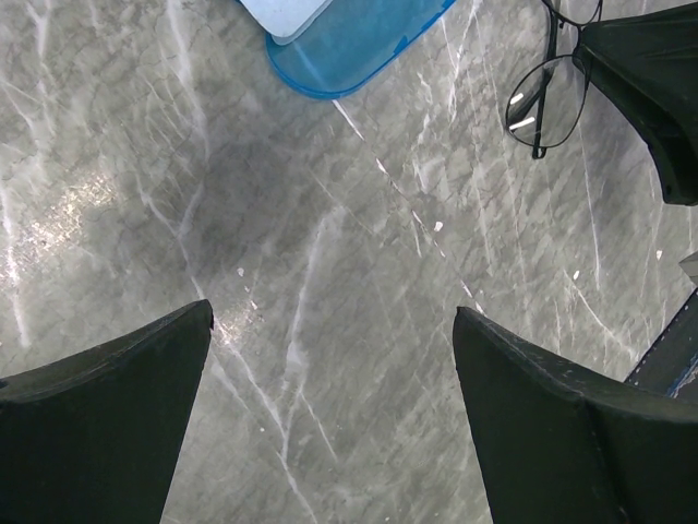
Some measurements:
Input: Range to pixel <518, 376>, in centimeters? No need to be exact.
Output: 9 centimeters
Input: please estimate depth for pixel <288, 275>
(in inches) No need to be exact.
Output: 9 inches
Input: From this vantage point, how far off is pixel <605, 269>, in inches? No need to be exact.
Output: 14 inches
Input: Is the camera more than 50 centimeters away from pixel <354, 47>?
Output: no
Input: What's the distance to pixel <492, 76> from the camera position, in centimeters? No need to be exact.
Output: 27 centimeters
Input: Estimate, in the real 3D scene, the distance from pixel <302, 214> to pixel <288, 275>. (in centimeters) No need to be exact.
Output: 4 centimeters
